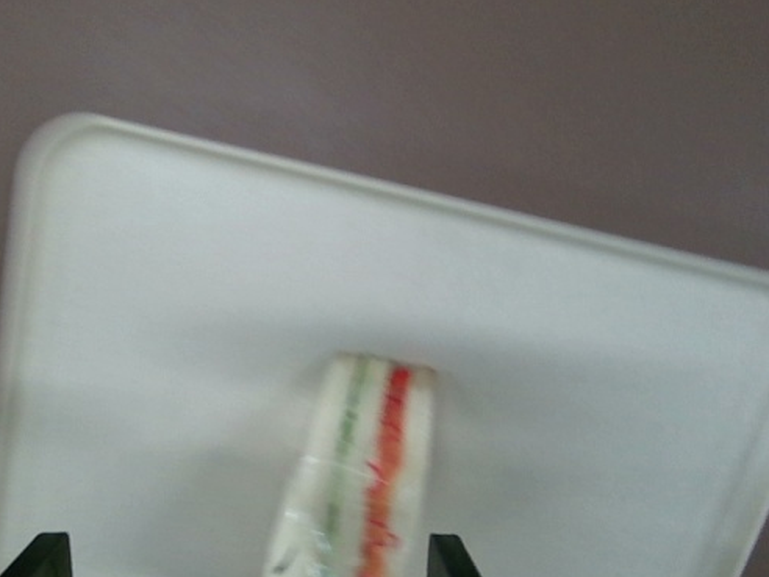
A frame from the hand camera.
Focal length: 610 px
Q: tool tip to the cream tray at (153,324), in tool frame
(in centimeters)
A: Left 5.8cm, then up 4.2cm, then forward 14.0cm
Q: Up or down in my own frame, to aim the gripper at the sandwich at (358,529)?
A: Down
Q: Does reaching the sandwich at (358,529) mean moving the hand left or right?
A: Right
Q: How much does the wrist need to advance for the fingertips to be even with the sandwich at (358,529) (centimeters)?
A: 7.2cm
